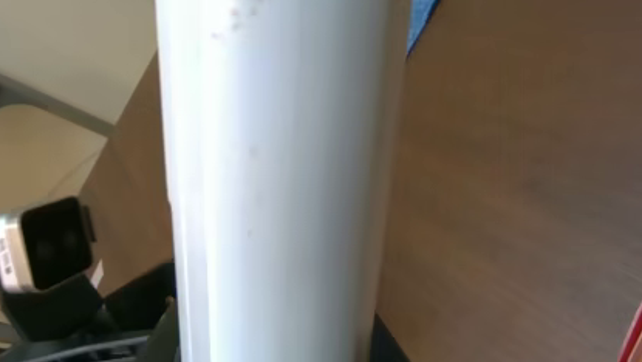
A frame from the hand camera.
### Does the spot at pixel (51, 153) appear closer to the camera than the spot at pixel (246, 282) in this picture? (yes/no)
no

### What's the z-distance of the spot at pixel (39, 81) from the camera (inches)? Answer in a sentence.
The depth is 49.8 inches.

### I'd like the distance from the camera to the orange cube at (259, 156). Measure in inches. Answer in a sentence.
I don't see any orange cube in this image.

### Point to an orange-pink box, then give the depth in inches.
This photo doesn't show any orange-pink box.

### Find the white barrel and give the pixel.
(279, 132)

